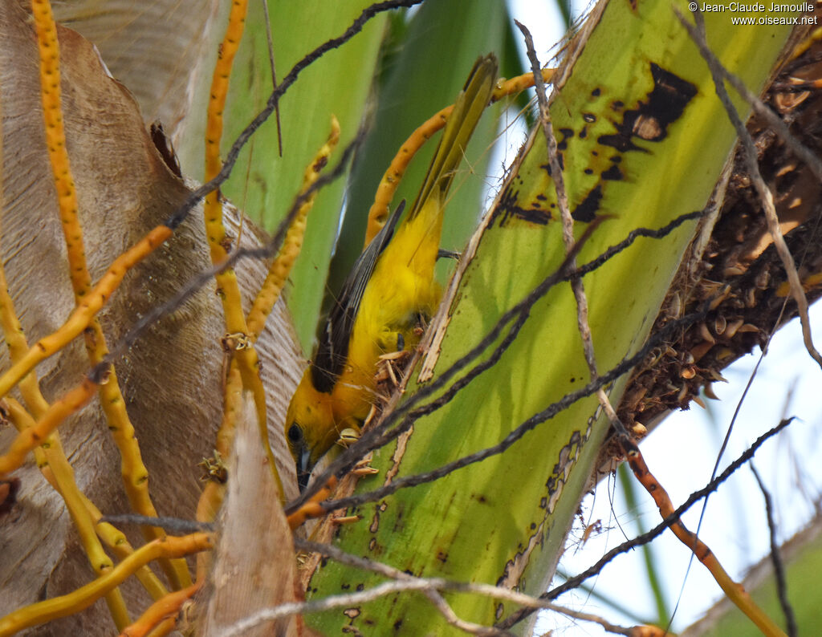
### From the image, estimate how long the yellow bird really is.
Roughly 0.185 metres

